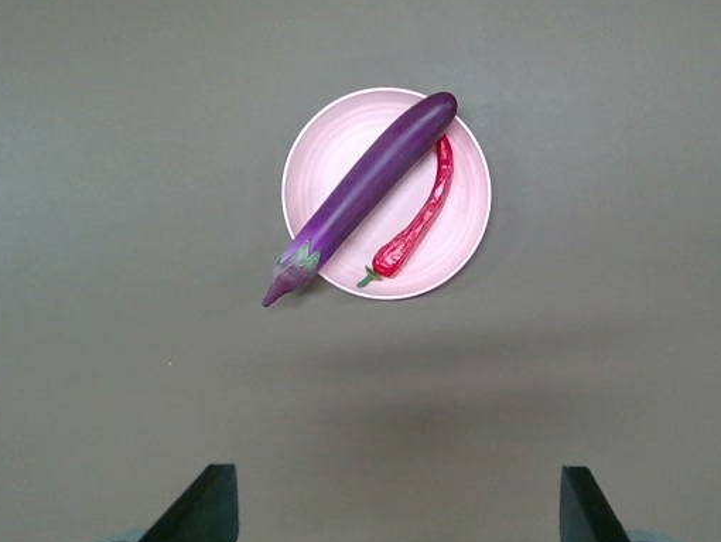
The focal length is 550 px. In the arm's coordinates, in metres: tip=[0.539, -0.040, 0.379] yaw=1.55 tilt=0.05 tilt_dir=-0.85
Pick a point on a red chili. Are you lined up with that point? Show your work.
Red chili: at (389, 261)
Where the gripper would land: (440, 286)
Offset right in the image ≈ -0.046 m
Offset up in the image ≈ 0.028 m
Image right, in the arm's axes = (cos(yaw), sin(yaw)) = (cos(1.55), sin(1.55)) = (0.021, 1.000)
Image up, in the arm's axes = (-sin(yaw), cos(yaw)) = (-1.000, 0.021)
Move = offset right * image right + offset up * image up = -0.046 * (0.021, 1.000) + 0.028 * (-1.000, 0.021) = (-0.029, -0.045) m
New position = tip + move = (0.539, -0.040) + (-0.029, -0.045) = (0.510, -0.085) m
Length of the move = sqrt((-0.029)^2 + (-0.045)^2) = 0.054 m
Lined up (within 0.02 m)? 0.054 >= 0.02, so no
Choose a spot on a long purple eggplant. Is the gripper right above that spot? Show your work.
Long purple eggplant: at (413, 133)
Where the gripper would land: (440, 286)
Offset right in the image ≈ -0.017 m
Offset up in the image ≈ 0.141 m
Image right, in the arm's axes = (cos(yaw), sin(yaw)) = (cos(1.55), sin(1.55)) = (0.021, 1.000)
Image up, in the arm's axes = (-sin(yaw), cos(yaw)) = (-1.000, 0.021)
Move = offset right * image right + offset up * image up = -0.017 * (0.021, 1.000) + 0.141 * (-1.000, 0.021) = (-0.141, -0.014) m
New position = tip + move = (0.539, -0.040) + (-0.141, -0.014) = (0.398, -0.054) m
Length of the move = sqrt((-0.141)^2 + (-0.014)^2) = 0.142 m
Lined up (within 0.02 m)? 0.142 >= 0.02, so no
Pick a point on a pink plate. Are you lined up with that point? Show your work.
Pink plate: at (344, 129)
Where the gripper would land: (440, 286)
Offset right in the image ≈ -0.087 m
Offset up in the image ≈ 0.153 m
Image right, in the arm's axes = (cos(yaw), sin(yaw)) = (cos(1.55), sin(1.55)) = (0.021, 1.000)
Image up, in the arm's axes = (-sin(yaw), cos(yaw)) = (-1.000, 0.021)
Move = offset right * image right + offset up * image up = -0.087 * (0.021, 1.000) + 0.153 * (-1.000, 0.021) = (-0.155, -0.084) m
New position = tip + move = (0.539, -0.040) + (-0.155, -0.084) = (0.384, -0.124) m
Length of the move = sqrt((-0.155)^2 + (-0.084)^2) = 0.176 m
Lined up (within 0.02 m)? 0.176 >= 0.02, so no
